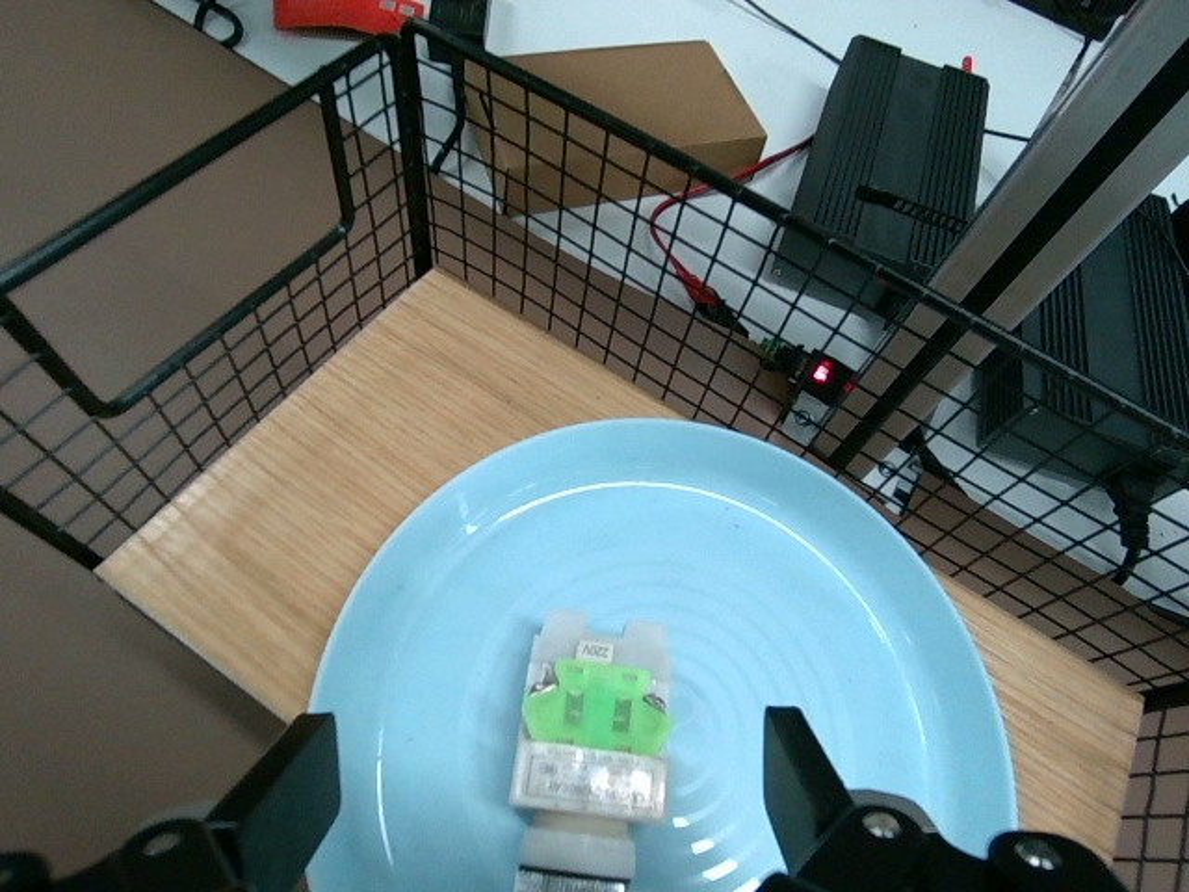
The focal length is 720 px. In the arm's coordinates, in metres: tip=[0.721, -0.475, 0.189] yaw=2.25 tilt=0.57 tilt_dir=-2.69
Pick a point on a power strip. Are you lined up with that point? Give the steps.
Power strip: at (591, 729)
Where the gripper would land: (552, 729)
Error right in the picture ~ 0.010 m
Error up in the picture ~ 0.000 m
Picture right, in the arm's axes = (cos(yaw), sin(yaw)) = (cos(2.25), sin(2.25)) = (-0.628, 0.778)
Picture up, in the arm's axes = (-sin(yaw), cos(yaw)) = (-0.778, -0.628)
Move = error right * picture right + error up * picture up = 0.010 * (-0.628, 0.778) + 0.000 * (-0.778, -0.628) = (-0.006, 0.008) m
Goal = tip + move = (0.721, -0.475) + (-0.006, 0.008) = (0.715, -0.467) m
Distance to move = sqrt((-0.006)**2 + 0.008**2) = 0.010 m
Lined up (within 0.02 m)? 0.010 < 0.02, so yes
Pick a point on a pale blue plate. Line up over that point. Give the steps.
Pale blue plate: at (744, 558)
Where the gripper would land: (552, 729)
Error right in the picture ~ 0.063 m
Error up in the picture ~ 0.054 m
Picture right, in the arm's axes = (cos(yaw), sin(yaw)) = (cos(2.25), sin(2.25)) = (-0.628, 0.778)
Picture up, in the arm's axes = (-sin(yaw), cos(yaw)) = (-0.778, -0.628)
Move = error right * picture right + error up * picture up = 0.063 * (-0.628, 0.778) + 0.054 * (-0.778, -0.628) = (-0.082, 0.015) m
Goal = tip + move = (0.721, -0.475) + (-0.082, 0.015) = (0.639, -0.460) m
Distance to move = sqrt((-0.082)**2 + 0.015**2) = 0.083 m
Lined up before moving (within 0.02 m)? 0.083 >= 0.02, so no
